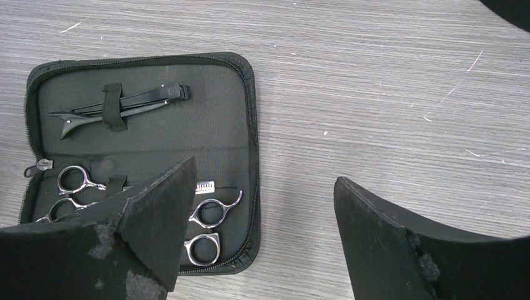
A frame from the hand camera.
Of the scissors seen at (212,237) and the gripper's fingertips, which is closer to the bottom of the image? the scissors seen at (212,237)
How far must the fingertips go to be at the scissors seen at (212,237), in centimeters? 10.0
